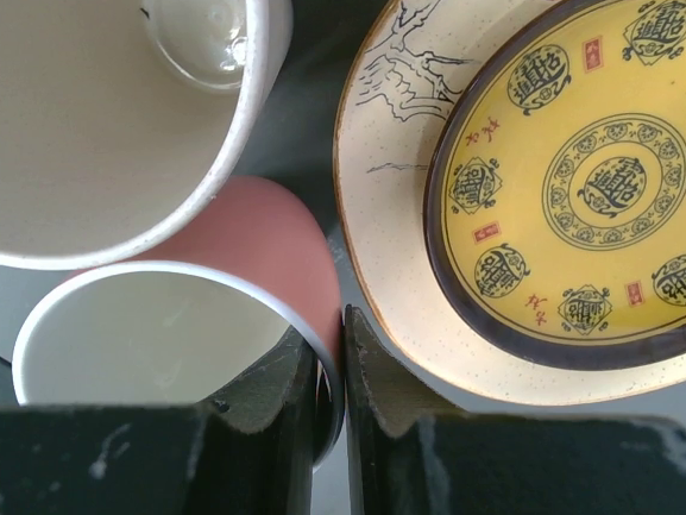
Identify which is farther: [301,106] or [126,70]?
[301,106]

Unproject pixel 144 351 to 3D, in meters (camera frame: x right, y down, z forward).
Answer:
(-0.067, 0.032, 0.158)

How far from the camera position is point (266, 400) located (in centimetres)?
7.9

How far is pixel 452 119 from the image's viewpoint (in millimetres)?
156

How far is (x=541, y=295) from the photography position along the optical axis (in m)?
0.200

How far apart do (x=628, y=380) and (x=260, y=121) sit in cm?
19.6

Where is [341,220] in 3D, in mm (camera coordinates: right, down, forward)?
(0, -14, 179)

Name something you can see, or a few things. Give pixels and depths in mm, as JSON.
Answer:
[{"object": "cream bird-painted plate", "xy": [397, 275], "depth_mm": 188}, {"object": "beige cup", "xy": [94, 96], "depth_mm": 139}, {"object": "small yellow patterned plate", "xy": [581, 168], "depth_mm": 176}, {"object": "pink mug", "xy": [189, 322], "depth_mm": 176}]

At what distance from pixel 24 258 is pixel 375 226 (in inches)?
4.75

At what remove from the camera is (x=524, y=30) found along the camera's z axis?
147 mm

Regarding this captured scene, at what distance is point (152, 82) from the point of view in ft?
0.568

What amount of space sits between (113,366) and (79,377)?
1.4 cm

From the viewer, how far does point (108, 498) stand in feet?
0.100

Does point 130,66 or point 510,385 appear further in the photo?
point 510,385

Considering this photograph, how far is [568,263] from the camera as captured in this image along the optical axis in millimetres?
193

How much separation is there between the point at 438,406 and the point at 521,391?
0.153 meters

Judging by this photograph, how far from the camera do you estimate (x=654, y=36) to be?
6.01 inches

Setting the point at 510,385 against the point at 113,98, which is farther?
the point at 510,385
